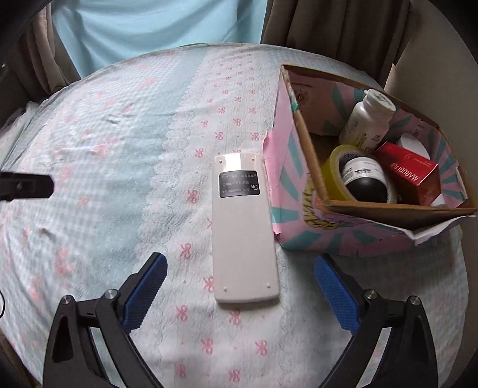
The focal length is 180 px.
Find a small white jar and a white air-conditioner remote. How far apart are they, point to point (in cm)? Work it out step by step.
Small white jar: pixel (367, 124), depth: about 15.1 cm
White air-conditioner remote: pixel (244, 260), depth: about 15.6 cm
Difference across the image: about 19.3 cm
Depth difference = 15.6 - 15.1 = 0.5 cm
Distance = sqrt(difference across the image^2 + depth difference^2) = sqrt(19.3^2 + 0.5^2) = 19.3 cm
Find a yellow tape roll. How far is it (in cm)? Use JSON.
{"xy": [342, 154], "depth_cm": 17.0}
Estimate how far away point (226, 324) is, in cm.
13.5
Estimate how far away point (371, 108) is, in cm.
13.7
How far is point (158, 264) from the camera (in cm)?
9.7
